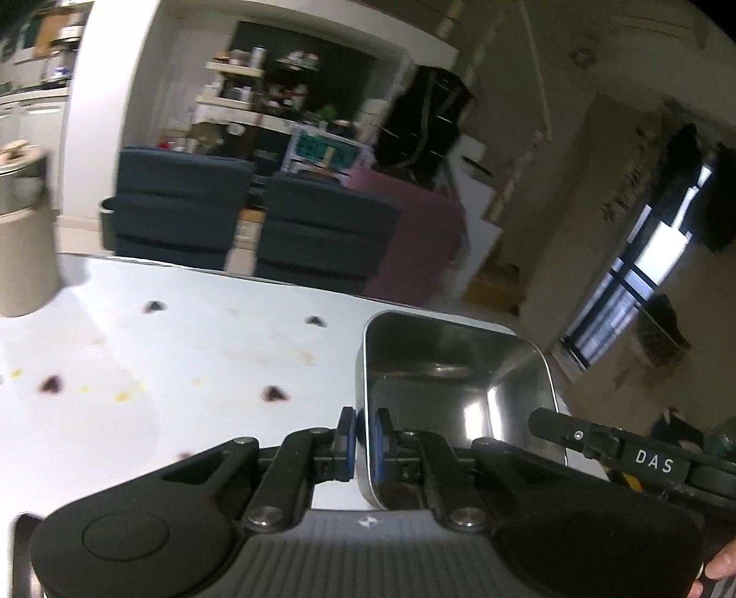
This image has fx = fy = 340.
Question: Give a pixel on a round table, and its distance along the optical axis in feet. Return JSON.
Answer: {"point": null, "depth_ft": null}

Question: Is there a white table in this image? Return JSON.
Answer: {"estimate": true}

